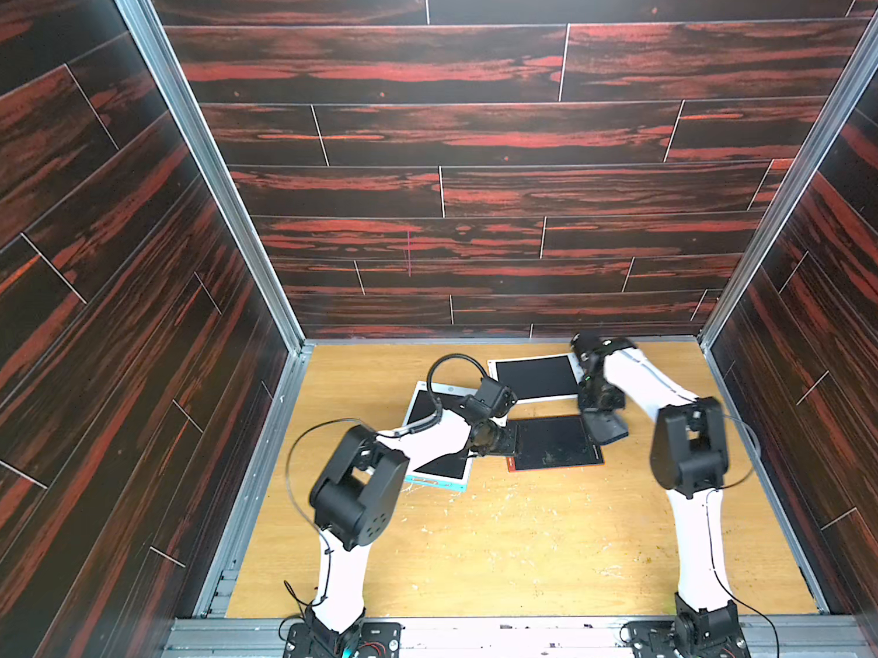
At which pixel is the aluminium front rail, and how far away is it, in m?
(449, 656), 0.743 m
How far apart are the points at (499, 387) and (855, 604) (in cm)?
75.7
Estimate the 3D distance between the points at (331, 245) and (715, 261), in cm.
93.1
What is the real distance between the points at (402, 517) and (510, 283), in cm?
61.6
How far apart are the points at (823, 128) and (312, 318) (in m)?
1.22
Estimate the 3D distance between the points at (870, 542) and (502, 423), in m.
0.67
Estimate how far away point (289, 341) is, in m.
1.22
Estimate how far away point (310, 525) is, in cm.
54.5
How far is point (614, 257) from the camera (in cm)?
103.2
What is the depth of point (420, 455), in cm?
59.7
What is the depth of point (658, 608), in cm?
79.7
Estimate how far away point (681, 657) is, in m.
0.73
